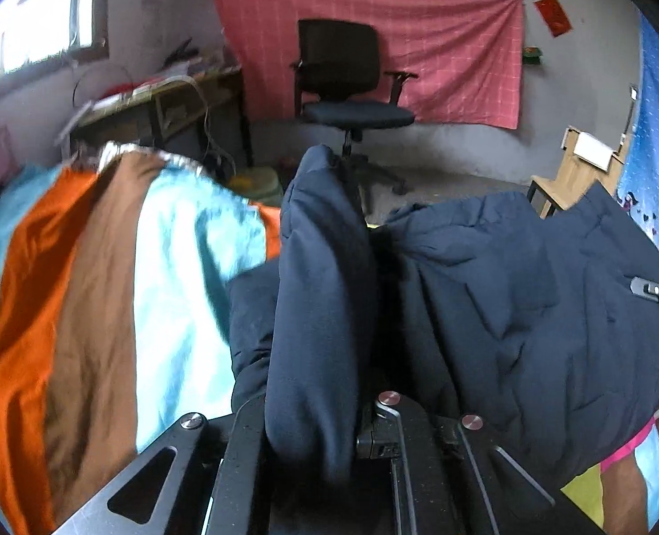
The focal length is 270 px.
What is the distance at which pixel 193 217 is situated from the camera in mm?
342

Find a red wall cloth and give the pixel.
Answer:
(438, 42)

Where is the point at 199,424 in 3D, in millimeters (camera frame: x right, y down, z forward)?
(-37, 44, 61)

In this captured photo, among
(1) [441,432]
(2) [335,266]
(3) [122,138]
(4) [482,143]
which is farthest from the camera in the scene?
(4) [482,143]

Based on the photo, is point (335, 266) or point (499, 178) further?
point (499, 178)

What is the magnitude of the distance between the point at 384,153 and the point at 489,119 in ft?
2.697

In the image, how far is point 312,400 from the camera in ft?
0.229

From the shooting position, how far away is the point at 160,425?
21.8 cm

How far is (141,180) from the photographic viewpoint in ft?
1.238

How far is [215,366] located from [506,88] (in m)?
2.107

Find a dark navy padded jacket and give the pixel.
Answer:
(527, 296)

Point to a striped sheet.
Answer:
[82, 287]

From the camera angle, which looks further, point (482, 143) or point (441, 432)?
point (482, 143)

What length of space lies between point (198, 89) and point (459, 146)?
1651mm

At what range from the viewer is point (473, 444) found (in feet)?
0.170

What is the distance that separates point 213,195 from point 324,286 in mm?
362

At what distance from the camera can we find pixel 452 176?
1.711 meters

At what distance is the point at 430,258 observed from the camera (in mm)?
196

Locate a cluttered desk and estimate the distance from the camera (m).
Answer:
(162,105), 0.532 m

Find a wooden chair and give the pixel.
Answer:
(577, 170)

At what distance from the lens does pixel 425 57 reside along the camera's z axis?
1200mm

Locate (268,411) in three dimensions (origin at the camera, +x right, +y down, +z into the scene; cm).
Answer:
(-1.7, 4.0, 6.8)

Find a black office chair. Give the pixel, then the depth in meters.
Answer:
(349, 86), 1.247 meters
